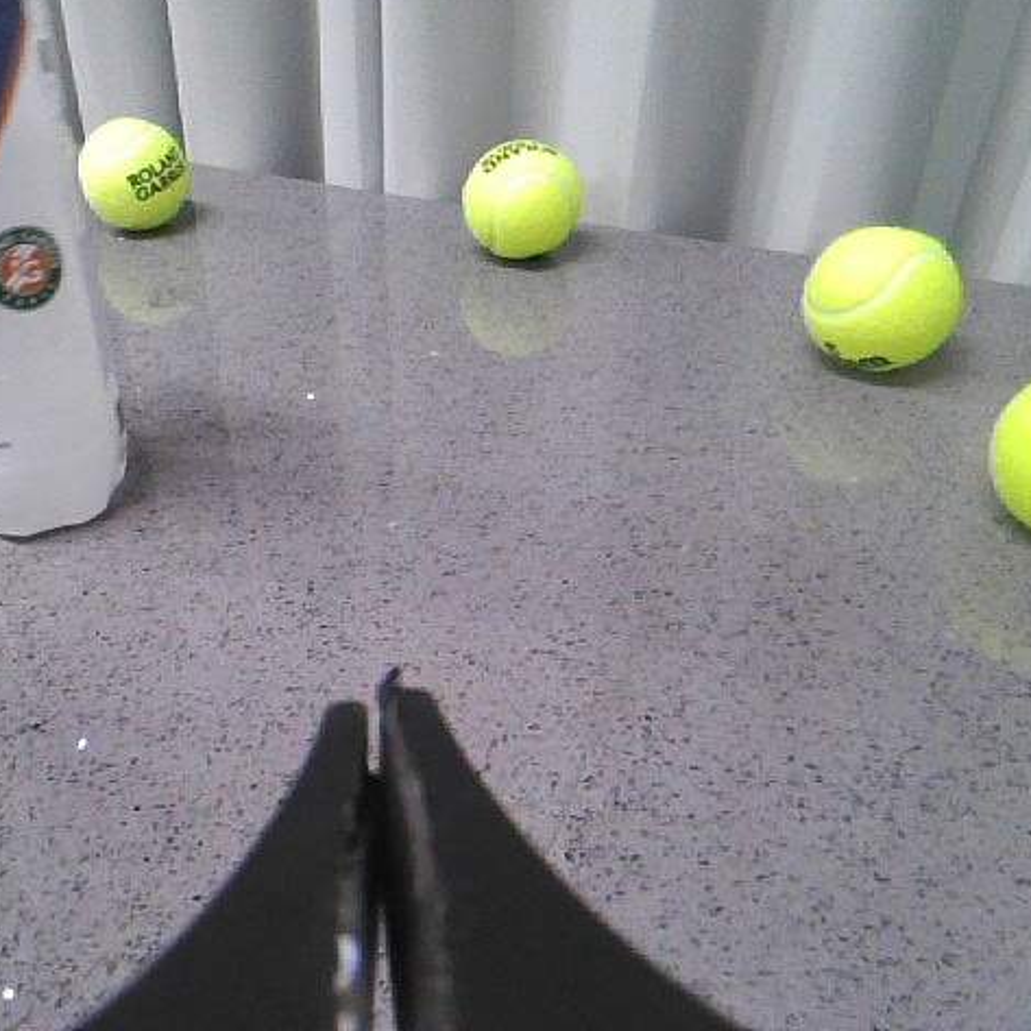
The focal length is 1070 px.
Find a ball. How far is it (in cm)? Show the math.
Location: (522, 197)
Opposite edges: (463, 199), (583, 199)
Span in pixels = 583 - 463 = 120 px
Real span ≈ 6.8 cm
Distance = focal length * real span / span in pixels = 1070 * 6.8 / 120 = 60.6 cm
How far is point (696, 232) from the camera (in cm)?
68.5
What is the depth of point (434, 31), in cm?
67.2
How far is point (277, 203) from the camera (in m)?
0.73
